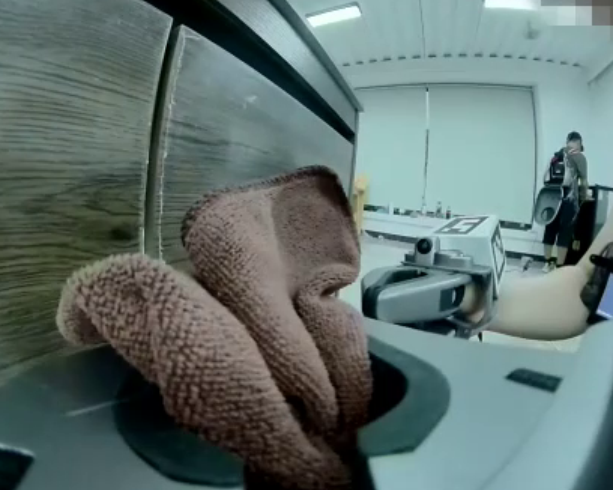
The distance between the lens and the point at (x=362, y=369) is 85mm.
Between the point at (x=362, y=369) and the point at (x=161, y=142), the distance is 150mm.
distance from the point at (x=431, y=111) to the point at (x=455, y=236) is roughly 3706mm
